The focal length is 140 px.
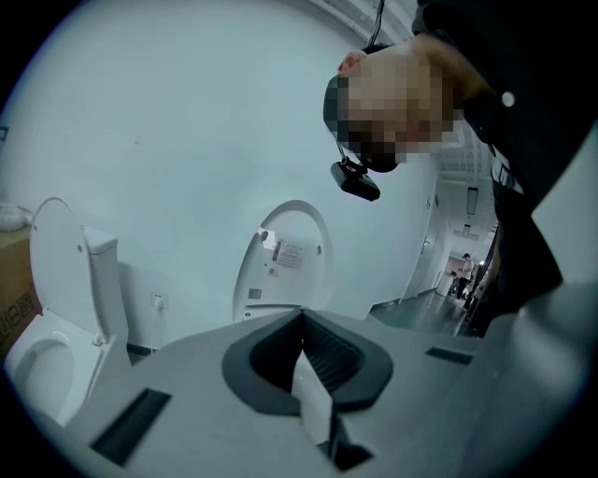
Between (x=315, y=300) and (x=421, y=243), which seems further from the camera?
(x=421, y=243)

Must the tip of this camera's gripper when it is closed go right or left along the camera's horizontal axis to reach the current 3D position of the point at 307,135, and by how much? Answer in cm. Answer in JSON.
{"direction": "right", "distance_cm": 3.9}

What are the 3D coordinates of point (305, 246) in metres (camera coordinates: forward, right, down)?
(0.608, 0.032, 0.027)

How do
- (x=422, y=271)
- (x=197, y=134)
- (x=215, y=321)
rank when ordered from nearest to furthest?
(x=197, y=134)
(x=215, y=321)
(x=422, y=271)

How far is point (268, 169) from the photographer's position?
531mm

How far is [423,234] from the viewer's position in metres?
1.61

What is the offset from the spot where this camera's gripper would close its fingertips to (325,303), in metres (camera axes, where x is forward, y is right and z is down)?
(0.580, 0.137, 0.281)

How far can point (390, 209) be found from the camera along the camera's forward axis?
39.39 inches

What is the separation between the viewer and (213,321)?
0.56 m

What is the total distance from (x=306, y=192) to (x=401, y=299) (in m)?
2.16

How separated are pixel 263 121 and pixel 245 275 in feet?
2.03

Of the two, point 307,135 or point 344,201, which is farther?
point 344,201

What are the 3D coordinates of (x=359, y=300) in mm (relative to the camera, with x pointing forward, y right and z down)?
(1069, 512, 504)

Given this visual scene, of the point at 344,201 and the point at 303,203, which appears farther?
the point at 344,201

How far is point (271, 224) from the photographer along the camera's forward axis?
20.95 inches

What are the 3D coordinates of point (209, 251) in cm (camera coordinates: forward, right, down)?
(49.9, -34.3, 4.6)

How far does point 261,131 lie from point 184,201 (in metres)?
0.40

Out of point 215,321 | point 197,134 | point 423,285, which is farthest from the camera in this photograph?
point 423,285

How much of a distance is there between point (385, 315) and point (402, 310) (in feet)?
1.71

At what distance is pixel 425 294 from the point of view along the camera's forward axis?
2.47 meters

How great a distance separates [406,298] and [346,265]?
77.31 inches

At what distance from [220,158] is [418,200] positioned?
185.4 cm

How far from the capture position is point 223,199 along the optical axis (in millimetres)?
482

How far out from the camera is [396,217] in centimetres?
107.8

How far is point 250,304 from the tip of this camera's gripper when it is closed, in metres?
0.49

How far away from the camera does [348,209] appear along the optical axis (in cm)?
77.4

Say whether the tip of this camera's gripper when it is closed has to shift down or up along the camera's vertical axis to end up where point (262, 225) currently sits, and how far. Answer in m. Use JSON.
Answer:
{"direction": "up", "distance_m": 0.106}
